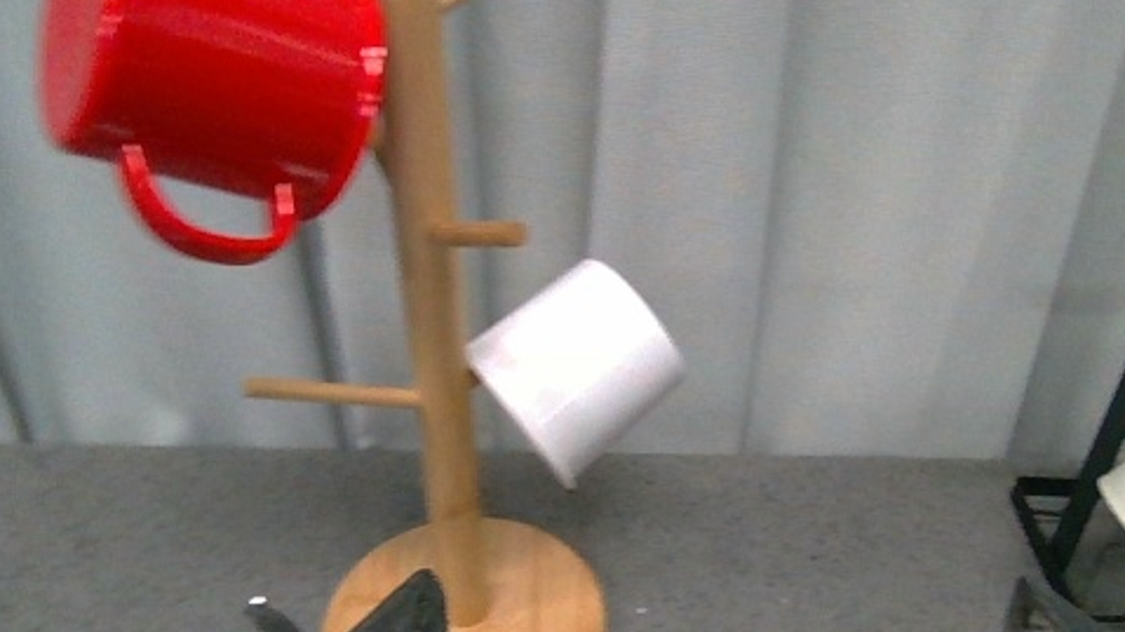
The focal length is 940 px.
Question: Putting the red mug into the spot the cup currently occupies means moving it which way in the image, left or right? Return JSON.
Answer: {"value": "right"}

Question: To slide the cup away from the red mug, which way do I push it, left or right, from the camera's view? Return JSON.
Answer: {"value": "right"}

Question: A list sorted from nearest to farthest from the camera puts the cup before the red mug. Is that order correct or wrong? Return JSON.
Answer: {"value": "wrong"}

Question: Would an on-camera flash light the red mug less strongly than the cup? Return JSON.
Answer: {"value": "no"}

